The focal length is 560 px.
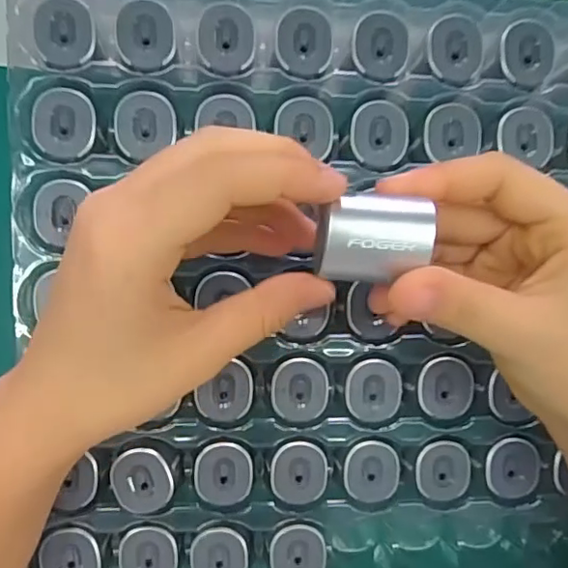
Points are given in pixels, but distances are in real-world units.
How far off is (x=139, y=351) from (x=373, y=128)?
0.523ft

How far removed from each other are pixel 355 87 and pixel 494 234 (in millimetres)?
100

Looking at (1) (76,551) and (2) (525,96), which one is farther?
(2) (525,96)

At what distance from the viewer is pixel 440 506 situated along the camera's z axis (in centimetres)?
26.7

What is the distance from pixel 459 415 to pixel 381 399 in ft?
0.132

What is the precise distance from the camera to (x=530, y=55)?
0.284m

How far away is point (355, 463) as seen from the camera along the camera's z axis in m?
0.263

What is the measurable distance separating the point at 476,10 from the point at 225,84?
122 millimetres

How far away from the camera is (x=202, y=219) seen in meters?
0.168

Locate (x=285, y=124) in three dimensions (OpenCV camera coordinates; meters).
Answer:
(0.000, -0.071, 0.267)

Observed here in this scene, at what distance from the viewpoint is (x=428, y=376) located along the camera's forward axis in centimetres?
27.0

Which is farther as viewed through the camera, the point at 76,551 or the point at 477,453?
the point at 477,453

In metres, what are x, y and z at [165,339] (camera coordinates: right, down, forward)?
(-0.038, 0.018, 0.176)

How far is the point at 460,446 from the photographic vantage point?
270mm

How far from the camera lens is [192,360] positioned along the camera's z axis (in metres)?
0.185

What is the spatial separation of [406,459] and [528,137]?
166mm

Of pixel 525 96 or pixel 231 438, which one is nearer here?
pixel 231 438

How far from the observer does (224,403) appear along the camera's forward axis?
0.843ft

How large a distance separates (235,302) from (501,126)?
0.558 ft

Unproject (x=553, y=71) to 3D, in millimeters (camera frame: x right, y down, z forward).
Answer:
(127, -99, 285)

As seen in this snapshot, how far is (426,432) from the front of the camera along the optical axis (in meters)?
0.266
